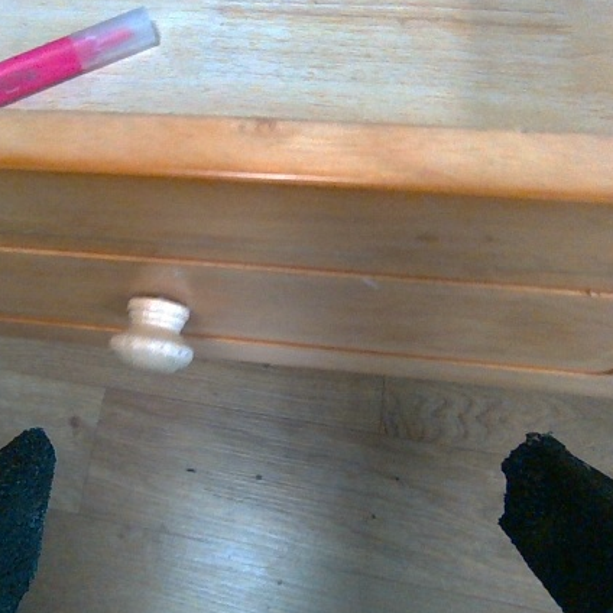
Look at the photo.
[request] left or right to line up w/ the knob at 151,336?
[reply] left
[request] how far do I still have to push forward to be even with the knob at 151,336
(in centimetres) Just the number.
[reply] 6.6
